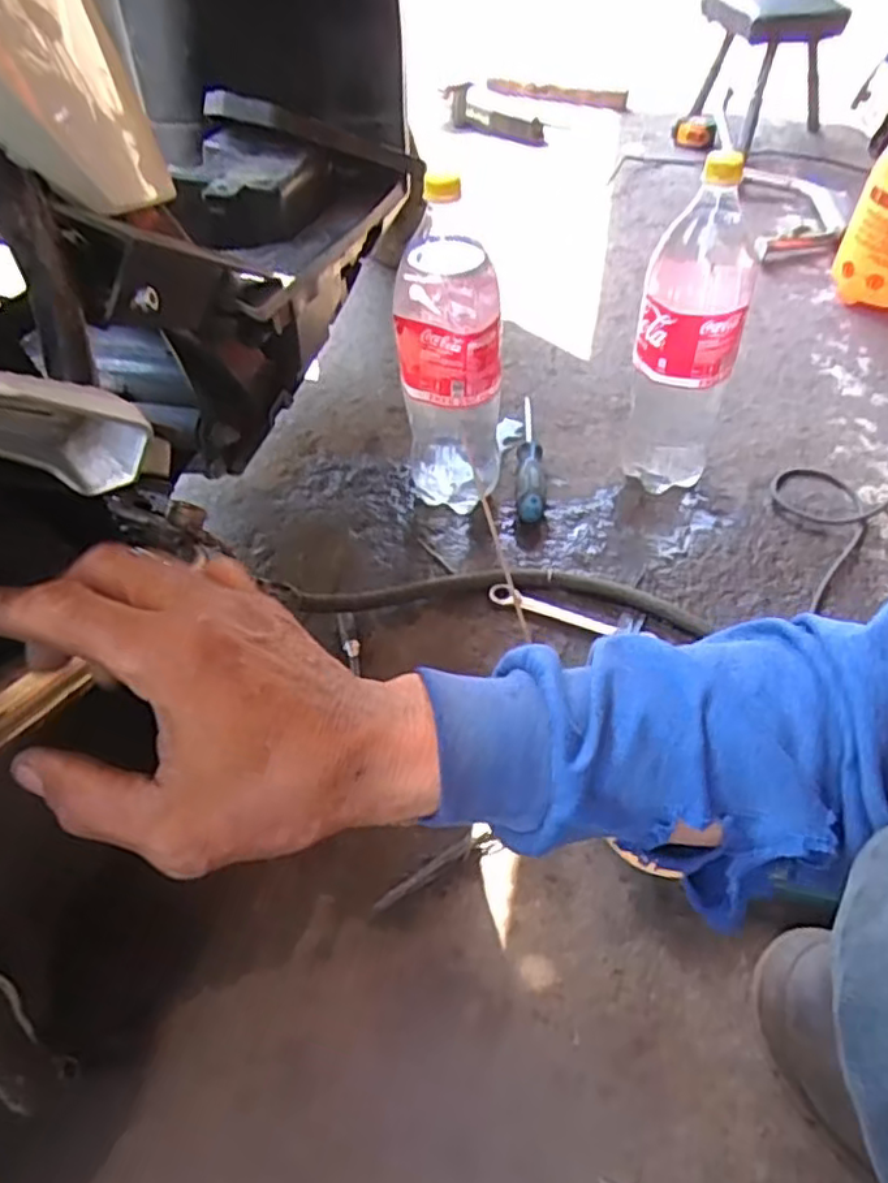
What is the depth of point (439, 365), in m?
0.70
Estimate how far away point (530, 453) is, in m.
0.87
